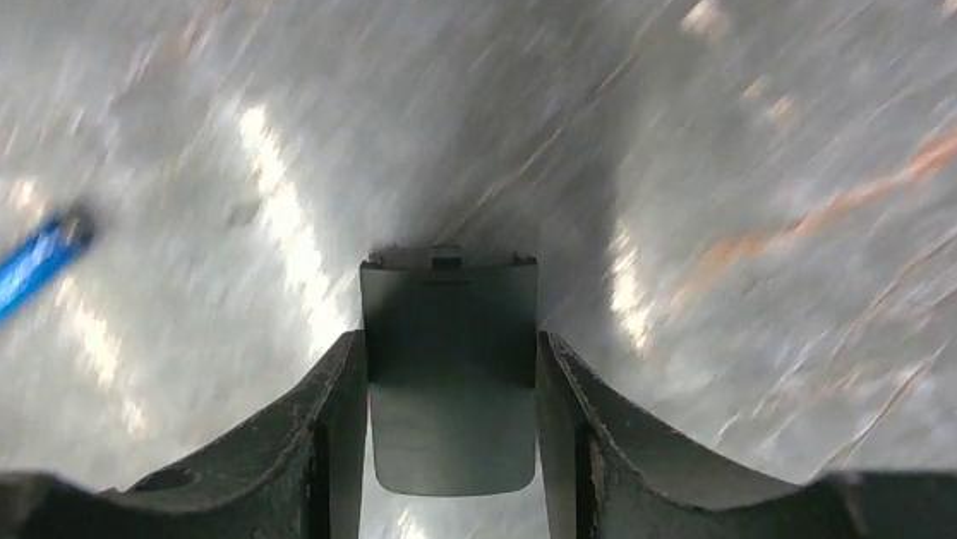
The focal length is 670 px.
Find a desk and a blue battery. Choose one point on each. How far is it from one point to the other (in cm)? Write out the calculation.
Desk: pixel (774, 110), depth ~ 13.2 cm
Blue battery: pixel (14, 275), depth ~ 14.7 cm
Difference in the image plane ~ 16.5 cm
Depth difference = 14.7 - 13.2 = 1.5 cm
Distance = sqrt(difference in the image plane**2 + depth difference**2) = sqrt(16.5**2 + 1.5**2) = 16.6 cm
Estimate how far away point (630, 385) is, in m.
0.157
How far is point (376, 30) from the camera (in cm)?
13.2
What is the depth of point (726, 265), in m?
0.145
